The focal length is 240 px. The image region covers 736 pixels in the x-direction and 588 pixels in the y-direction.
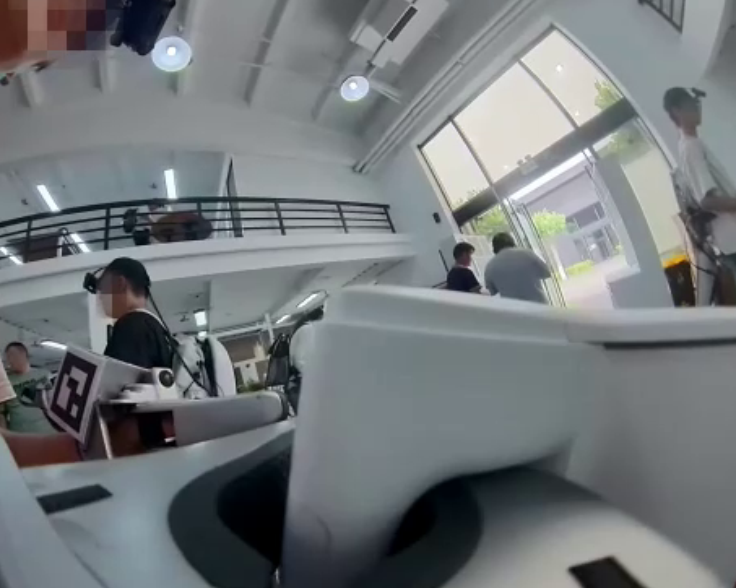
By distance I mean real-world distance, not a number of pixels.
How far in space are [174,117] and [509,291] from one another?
4.84m

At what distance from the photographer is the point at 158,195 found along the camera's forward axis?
361.9 centimetres

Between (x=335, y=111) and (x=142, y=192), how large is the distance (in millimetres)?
4099

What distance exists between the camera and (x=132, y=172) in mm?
2943

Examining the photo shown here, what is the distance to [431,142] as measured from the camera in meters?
4.05

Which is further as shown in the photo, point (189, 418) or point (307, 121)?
point (307, 121)

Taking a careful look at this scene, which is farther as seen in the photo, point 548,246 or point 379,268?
point 379,268

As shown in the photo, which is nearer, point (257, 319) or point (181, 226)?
point (181, 226)

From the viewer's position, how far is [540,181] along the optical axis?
2960 mm

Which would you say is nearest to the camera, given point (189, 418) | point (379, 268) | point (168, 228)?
point (189, 418)

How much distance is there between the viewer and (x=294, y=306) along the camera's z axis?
17.098 ft

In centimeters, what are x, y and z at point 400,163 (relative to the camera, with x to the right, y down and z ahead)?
(63.8, -239.3, 419.5)

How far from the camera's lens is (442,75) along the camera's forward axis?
2.87 m

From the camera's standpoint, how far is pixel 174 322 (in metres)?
3.36

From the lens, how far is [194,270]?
2331 mm

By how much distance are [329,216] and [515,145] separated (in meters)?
3.04

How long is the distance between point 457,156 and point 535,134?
4.309 ft

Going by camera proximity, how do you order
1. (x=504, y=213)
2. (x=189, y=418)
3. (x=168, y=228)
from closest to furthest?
(x=189, y=418)
(x=168, y=228)
(x=504, y=213)

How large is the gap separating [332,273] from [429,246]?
173.5cm

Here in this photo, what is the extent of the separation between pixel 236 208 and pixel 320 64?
272.9 centimetres

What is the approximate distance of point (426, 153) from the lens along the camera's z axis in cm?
417.7

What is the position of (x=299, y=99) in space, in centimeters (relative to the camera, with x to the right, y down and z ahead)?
(-109.5, -339.7, 347.2)

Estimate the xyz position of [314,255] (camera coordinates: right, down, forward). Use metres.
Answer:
(-0.724, -0.523, 3.241)
